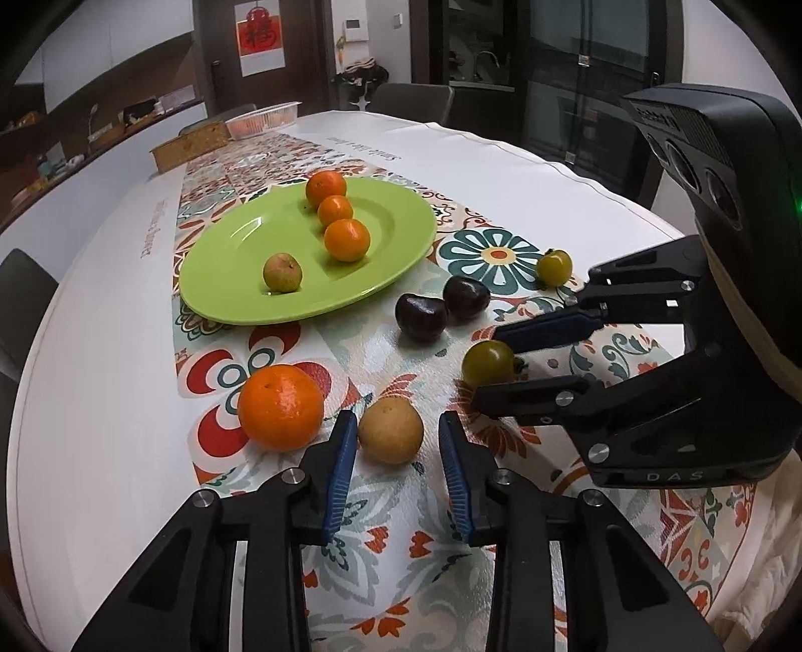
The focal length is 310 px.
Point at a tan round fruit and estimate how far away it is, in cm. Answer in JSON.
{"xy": [391, 426], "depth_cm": 11.8}
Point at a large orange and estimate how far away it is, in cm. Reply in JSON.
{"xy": [279, 406], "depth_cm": 11.7}
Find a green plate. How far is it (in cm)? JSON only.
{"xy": [221, 284], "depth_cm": 20.2}
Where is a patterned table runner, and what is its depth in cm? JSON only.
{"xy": [396, 580], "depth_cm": 9.7}
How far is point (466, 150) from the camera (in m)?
0.46
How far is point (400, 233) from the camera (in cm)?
23.0
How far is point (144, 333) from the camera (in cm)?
19.2
